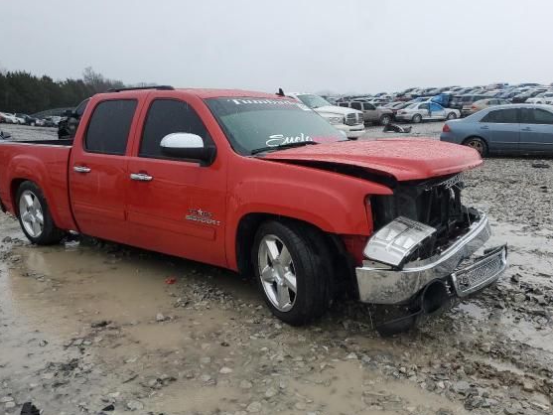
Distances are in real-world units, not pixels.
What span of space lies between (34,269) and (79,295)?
1129 mm

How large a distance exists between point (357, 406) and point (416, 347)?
0.80 meters

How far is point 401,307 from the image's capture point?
4172 millimetres

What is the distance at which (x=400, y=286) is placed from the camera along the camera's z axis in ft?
11.1

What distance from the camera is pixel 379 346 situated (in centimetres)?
368

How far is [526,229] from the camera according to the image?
6.73 m

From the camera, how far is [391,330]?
3569 mm

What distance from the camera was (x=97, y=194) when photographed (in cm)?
527

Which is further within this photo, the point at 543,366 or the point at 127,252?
the point at 127,252

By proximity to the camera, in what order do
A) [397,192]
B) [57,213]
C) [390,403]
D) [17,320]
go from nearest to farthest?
[390,403] < [397,192] < [17,320] < [57,213]

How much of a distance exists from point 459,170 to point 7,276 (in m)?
4.43

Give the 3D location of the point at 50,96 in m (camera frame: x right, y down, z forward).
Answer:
(-32.71, -16.00, 77.29)

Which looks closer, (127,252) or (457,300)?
(457,300)

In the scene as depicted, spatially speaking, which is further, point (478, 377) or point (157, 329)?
point (157, 329)

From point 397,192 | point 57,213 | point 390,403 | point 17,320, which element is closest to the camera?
point 390,403

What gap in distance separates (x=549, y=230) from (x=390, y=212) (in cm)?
395

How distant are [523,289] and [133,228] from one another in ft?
11.5

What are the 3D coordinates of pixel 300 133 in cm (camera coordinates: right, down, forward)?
(21, -66, 479)

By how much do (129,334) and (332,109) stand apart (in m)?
18.3

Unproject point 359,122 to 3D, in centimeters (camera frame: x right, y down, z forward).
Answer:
(344, -351, 2235)

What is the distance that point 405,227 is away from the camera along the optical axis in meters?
3.54

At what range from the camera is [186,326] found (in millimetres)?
4106

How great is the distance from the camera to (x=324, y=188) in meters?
3.58
